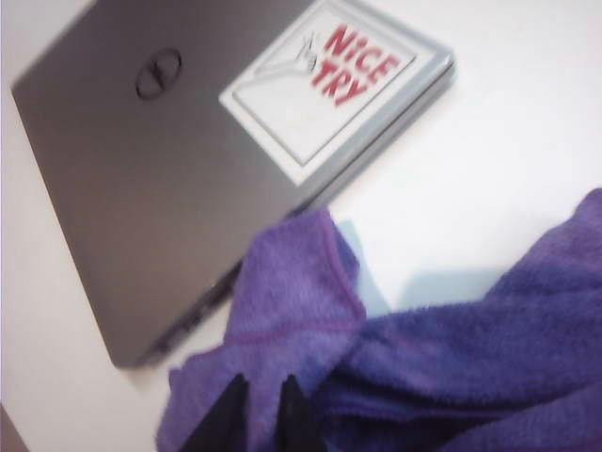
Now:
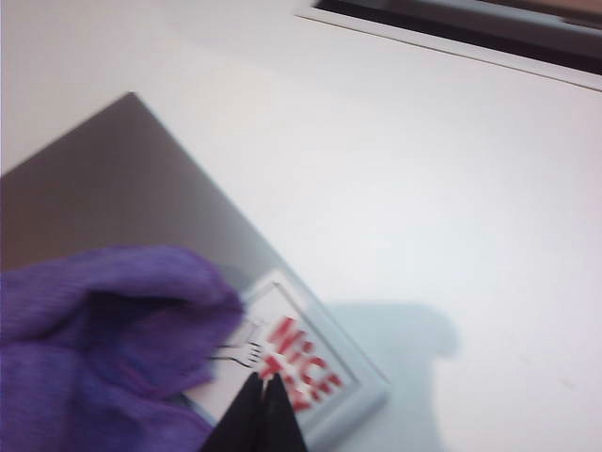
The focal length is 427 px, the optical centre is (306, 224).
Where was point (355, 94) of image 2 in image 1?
out of view
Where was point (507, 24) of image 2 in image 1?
out of view
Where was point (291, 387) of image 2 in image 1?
[347, 79]
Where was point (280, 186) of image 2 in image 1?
out of view
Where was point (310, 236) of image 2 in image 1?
out of view
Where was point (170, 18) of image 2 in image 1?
out of view
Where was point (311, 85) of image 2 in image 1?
out of view
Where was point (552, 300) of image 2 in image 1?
out of view
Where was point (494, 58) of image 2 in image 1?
out of view
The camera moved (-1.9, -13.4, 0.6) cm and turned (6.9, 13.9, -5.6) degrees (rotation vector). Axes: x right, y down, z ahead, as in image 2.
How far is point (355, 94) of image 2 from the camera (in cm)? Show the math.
In image 1: out of view, so can't triangulate
Estimated depth ~ 34.1 cm
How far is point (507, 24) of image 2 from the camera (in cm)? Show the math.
In image 1: out of view, so can't triangulate
Estimated depth ~ 34.5 cm
